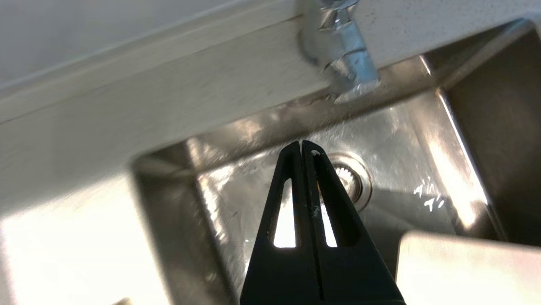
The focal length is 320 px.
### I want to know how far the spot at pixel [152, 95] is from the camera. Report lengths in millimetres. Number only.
347

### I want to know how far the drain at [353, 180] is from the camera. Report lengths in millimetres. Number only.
552

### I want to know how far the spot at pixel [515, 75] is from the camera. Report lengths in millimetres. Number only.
422

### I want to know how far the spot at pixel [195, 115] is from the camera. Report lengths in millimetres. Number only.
346

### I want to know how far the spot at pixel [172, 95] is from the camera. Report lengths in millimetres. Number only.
347

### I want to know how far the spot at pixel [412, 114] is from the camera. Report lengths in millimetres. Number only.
560

